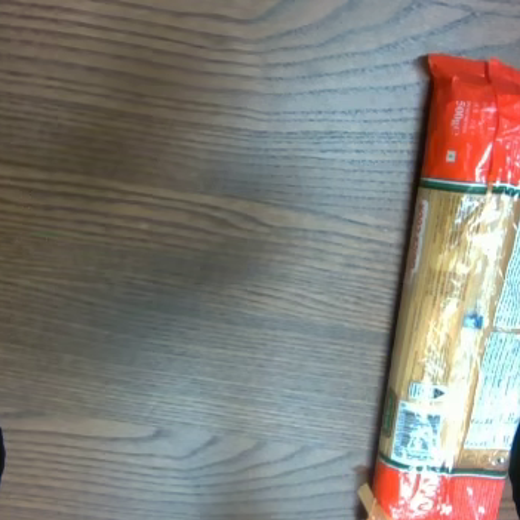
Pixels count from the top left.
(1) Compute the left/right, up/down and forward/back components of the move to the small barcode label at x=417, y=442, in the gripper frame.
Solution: 105 mm right, then 158 mm down, then 151 mm forward
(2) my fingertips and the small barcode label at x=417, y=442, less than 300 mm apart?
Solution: yes
